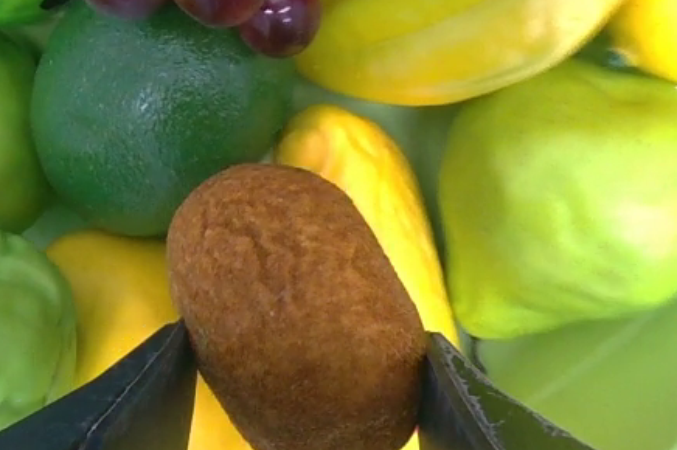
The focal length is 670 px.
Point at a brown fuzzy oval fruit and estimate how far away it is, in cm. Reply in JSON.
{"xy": [298, 318], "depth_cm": 12.5}
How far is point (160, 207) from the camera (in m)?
0.175
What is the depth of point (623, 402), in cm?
17.7
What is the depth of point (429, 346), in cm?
13.5
